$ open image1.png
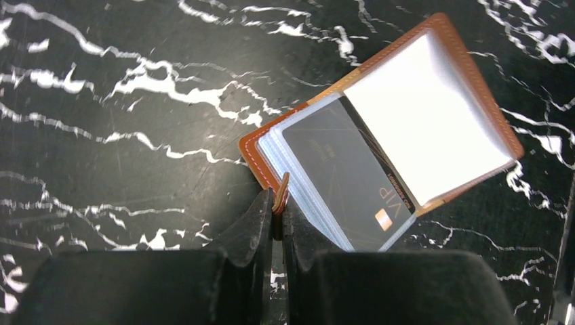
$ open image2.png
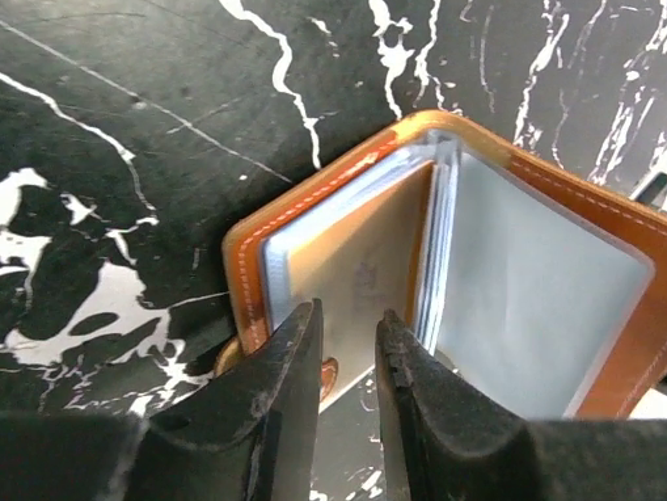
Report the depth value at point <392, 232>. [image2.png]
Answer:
approx. 16.5 cm
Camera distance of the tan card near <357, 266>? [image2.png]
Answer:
approx. 16.3 cm
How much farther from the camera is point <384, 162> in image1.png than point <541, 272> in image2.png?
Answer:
2.8 cm
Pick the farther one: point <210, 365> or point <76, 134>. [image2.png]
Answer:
point <210, 365>
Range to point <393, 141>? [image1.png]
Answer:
approx. 18.2 cm
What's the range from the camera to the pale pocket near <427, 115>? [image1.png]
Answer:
approx. 17.7 cm
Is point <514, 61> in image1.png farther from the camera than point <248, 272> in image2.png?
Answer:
yes
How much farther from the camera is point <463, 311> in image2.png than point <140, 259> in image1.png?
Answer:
14.8 cm
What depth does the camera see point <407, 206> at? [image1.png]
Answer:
approx. 17.9 cm
